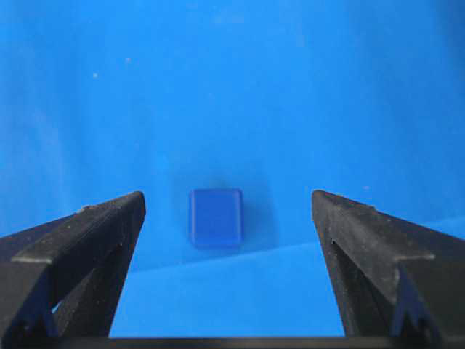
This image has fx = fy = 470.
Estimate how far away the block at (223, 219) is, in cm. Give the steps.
True size ≈ 4.1 cm
Edge pixels: (189, 219), (243, 219)
Size in pixels = 243 − 189 = 54 px
Distance = focal length × true size ÷ size in pixels = 470 × 4.1 ÷ 54 = 35.7 cm
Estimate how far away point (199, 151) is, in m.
0.417
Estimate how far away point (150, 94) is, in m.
0.427
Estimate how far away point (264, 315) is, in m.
0.386
